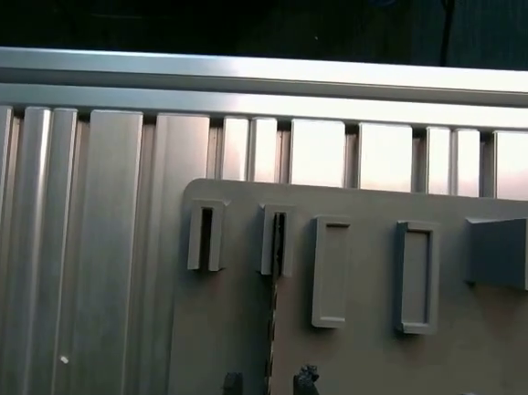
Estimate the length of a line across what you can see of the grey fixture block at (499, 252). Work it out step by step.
Real size: about 3.2 cm
Edges: (499, 220), (499, 285)
Size in the image = 285 - 220 = 65 px
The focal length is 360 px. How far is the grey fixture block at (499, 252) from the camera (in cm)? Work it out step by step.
Depth = focal length * real size / size in the image = 360 * 3.2 / 65 = 17.7 cm
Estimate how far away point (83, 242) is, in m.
0.206
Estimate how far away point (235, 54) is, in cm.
100.7
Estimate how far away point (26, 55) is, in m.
0.208
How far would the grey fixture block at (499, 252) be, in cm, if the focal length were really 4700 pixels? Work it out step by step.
Depth = focal length * real size / size in the image = 4700 * 3.2 / 65 = 231.4 cm
